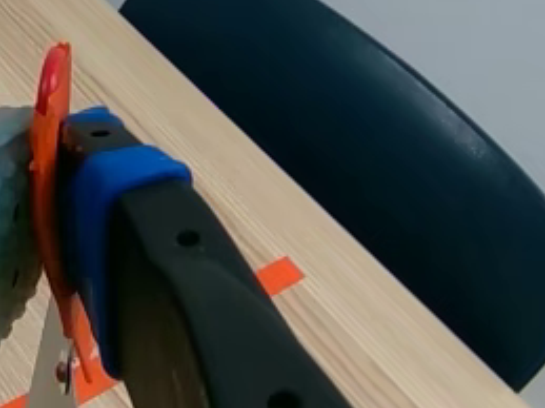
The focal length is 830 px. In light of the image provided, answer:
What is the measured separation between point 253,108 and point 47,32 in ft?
0.60

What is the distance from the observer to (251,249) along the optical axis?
573 millimetres

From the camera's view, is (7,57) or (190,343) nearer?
(190,343)

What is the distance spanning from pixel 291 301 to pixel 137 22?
303 mm

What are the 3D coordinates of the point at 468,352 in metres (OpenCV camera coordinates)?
(0.127, 0.097, 0.587)

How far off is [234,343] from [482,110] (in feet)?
4.14

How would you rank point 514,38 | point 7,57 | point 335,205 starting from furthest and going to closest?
point 514,38 > point 335,205 > point 7,57

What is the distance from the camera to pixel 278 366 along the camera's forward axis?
0.232ft

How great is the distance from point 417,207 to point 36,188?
542mm

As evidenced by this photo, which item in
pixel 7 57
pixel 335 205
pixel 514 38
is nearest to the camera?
pixel 7 57

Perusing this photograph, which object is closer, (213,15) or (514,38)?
(213,15)

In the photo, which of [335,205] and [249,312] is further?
[335,205]

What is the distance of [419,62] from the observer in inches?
47.11

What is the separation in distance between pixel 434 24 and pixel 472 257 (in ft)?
2.00

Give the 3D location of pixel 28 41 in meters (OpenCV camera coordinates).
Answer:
(-0.195, -0.130, 0.636)

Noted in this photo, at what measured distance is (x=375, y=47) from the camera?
67.6 cm

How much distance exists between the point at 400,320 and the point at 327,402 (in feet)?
1.72

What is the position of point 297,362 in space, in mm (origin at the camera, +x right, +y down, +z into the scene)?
(2, 13, 72)

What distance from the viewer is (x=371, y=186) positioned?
0.65m

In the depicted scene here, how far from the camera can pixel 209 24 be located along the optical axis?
69.6 centimetres

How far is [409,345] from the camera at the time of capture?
570 millimetres

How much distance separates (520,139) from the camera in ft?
4.42

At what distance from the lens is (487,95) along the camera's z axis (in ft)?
4.16
